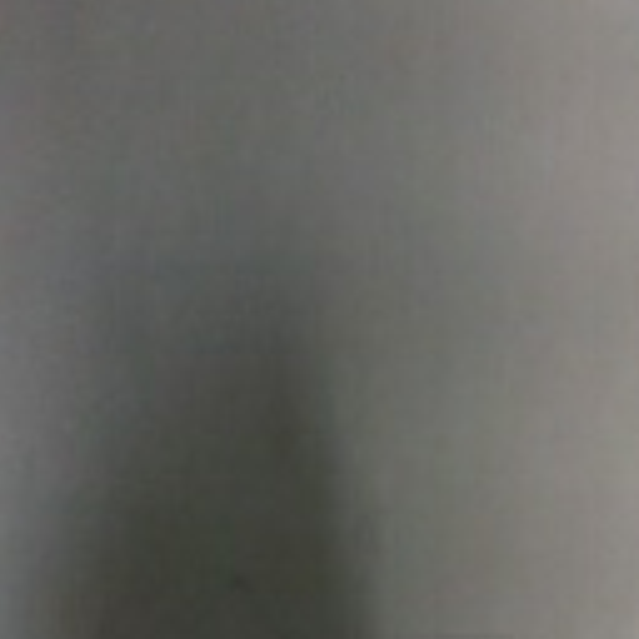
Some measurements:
> What's the camera's distance to the spot at (22, 576)? [cm] Answer in a sentence.
From the look of it, the spot at (22, 576) is 16.7 cm from the camera.
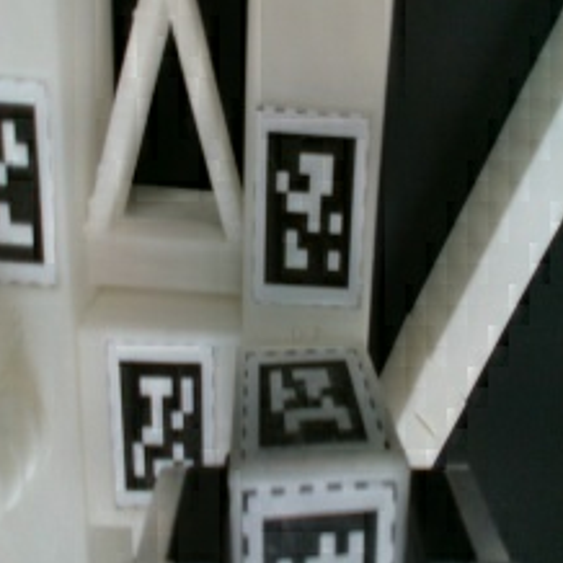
> What's the camera's distance to the spot at (473, 176)? [cm] Answer in a sentence.
From the look of it, the spot at (473, 176) is 19.0 cm from the camera.
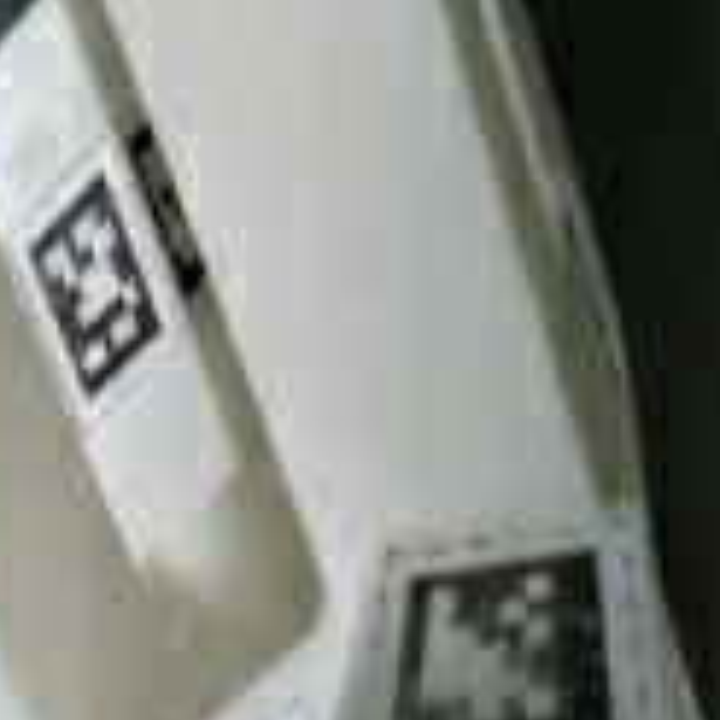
> What's the camera's distance to the spot at (705, 383)? [cm] Answer in a sentence.
From the look of it, the spot at (705, 383) is 19.4 cm from the camera.
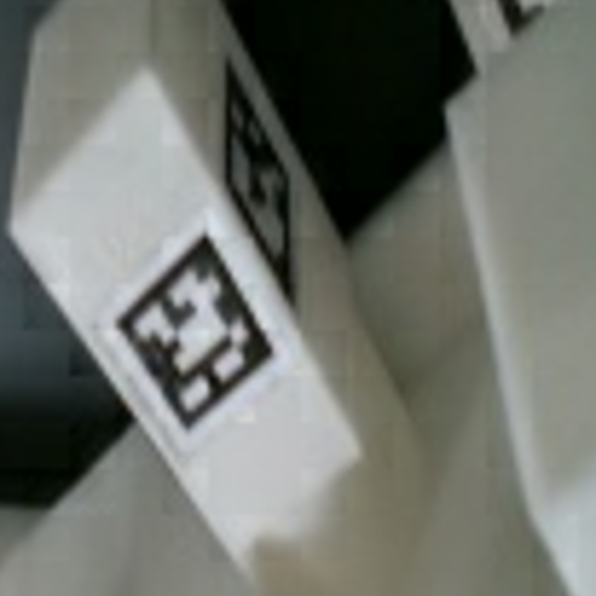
> What's the camera's distance to the spot at (367, 425)? [cm] Answer in a sentence.
From the look of it, the spot at (367, 425) is 16.9 cm from the camera.
